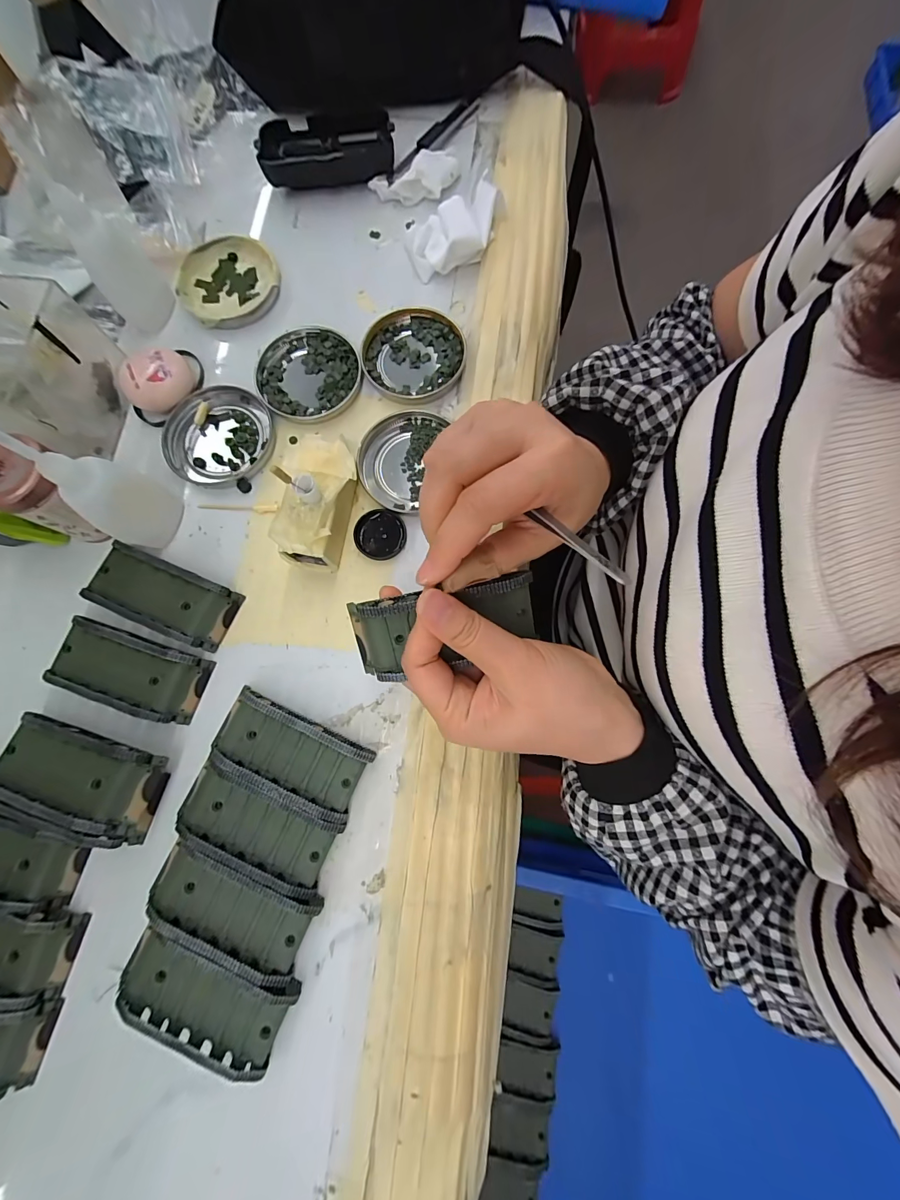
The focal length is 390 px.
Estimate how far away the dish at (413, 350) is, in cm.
30.3
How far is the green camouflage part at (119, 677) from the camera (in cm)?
25.5
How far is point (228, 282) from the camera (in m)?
0.32
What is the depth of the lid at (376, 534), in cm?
27.7
